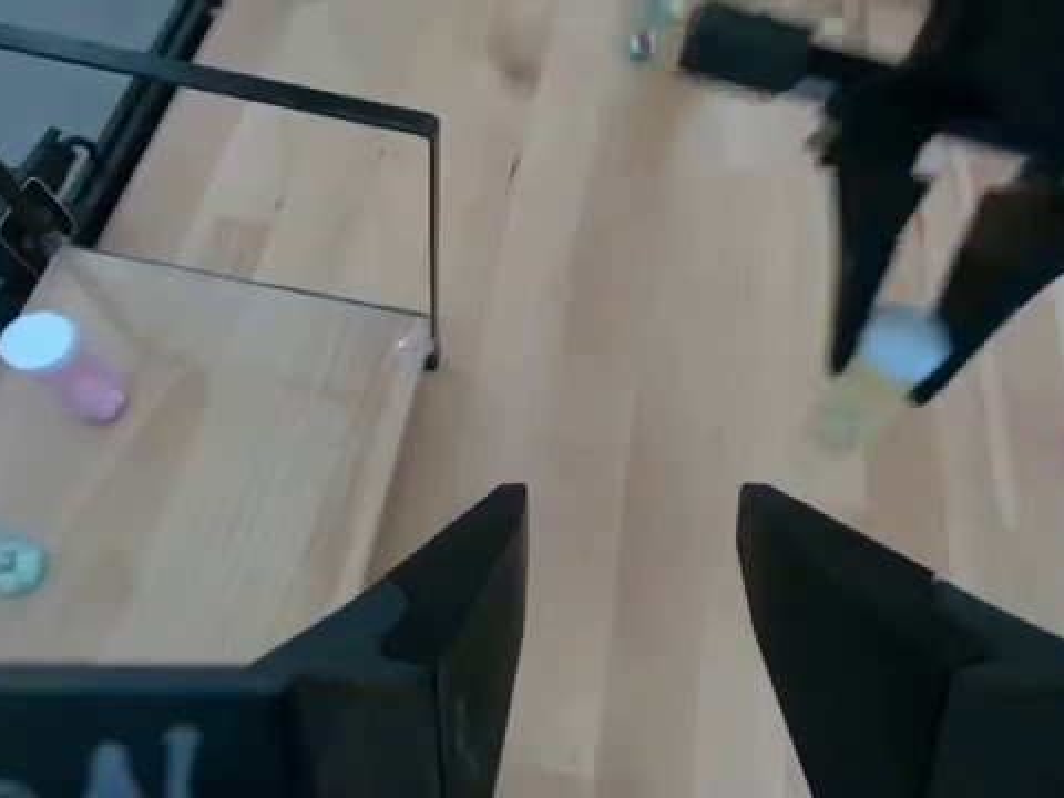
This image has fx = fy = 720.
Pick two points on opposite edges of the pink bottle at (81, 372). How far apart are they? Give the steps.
True size: about 6.2 cm
Edges: (11, 323), (126, 404)
Size in pixels = sqrt((126 - 11)^2 + (404 - 323)^2) = 141 px
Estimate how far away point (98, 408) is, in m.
0.323
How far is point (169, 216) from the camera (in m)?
0.438
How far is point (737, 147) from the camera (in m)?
0.518
